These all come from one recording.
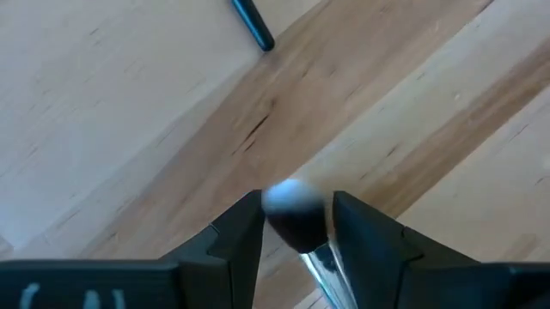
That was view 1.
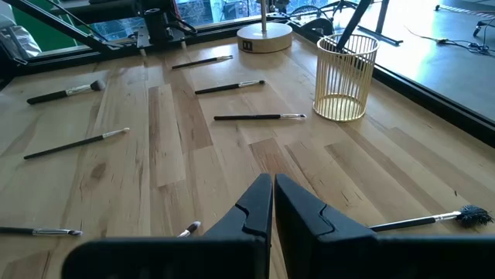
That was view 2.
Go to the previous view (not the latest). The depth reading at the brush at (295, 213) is ten centimetres.
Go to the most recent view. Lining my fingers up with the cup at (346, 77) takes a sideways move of twelve centimetres right.
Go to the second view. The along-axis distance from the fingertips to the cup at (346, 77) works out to twenty-five centimetres.
